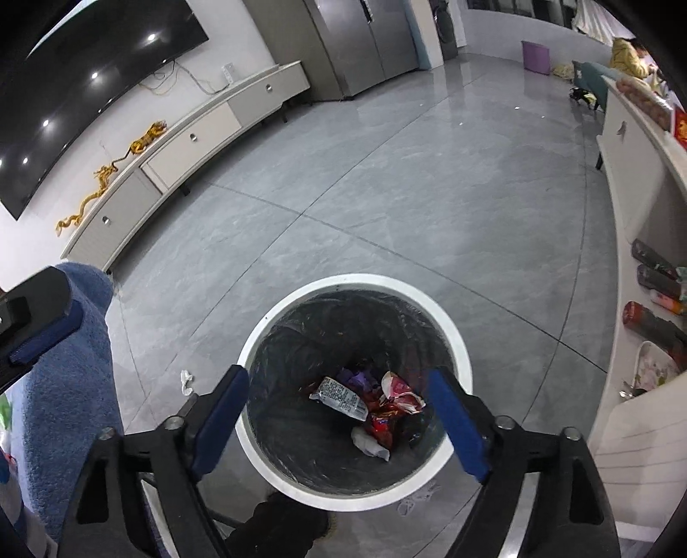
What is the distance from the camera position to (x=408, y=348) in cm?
32.0

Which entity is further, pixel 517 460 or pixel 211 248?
pixel 211 248

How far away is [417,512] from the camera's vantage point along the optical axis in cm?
33.4

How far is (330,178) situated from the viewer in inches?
34.51

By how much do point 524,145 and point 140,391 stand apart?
166.8 cm

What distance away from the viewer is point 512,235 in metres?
0.550

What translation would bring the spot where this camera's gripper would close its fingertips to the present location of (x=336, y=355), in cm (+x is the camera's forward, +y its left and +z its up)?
(27.9, 0.5, -5.3)

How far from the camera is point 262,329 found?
0.975 feet

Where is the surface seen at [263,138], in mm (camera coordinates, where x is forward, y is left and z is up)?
(1358, 467, 985)

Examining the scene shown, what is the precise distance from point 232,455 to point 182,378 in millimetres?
277

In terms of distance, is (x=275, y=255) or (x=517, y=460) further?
(x=275, y=255)

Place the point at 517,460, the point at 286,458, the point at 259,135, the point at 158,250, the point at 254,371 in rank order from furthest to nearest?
the point at 259,135
the point at 158,250
the point at 254,371
the point at 286,458
the point at 517,460

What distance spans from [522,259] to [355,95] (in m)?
1.571

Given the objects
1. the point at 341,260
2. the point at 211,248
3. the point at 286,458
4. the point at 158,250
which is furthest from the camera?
the point at 158,250

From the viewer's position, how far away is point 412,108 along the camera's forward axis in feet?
3.489

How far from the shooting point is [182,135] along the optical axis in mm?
1005

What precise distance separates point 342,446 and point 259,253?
611 millimetres

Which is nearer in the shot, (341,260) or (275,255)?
(341,260)

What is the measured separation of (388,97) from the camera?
123.6cm

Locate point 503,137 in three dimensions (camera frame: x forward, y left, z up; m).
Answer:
(0.764, -0.662, 0.649)

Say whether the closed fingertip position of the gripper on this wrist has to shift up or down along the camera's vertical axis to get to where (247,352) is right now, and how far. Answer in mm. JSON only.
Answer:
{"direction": "down", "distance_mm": 26}

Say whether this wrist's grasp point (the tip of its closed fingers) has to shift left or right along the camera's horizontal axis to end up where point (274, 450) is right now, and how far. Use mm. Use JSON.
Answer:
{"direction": "left", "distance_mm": 72}

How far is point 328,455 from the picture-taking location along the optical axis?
0.314m

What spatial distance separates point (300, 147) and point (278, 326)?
44.05 inches

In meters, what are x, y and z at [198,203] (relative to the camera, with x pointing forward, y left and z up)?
(1.159, 0.727, 0.492)

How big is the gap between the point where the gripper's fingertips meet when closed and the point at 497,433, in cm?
8.1

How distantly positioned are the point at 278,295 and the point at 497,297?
1.729 feet
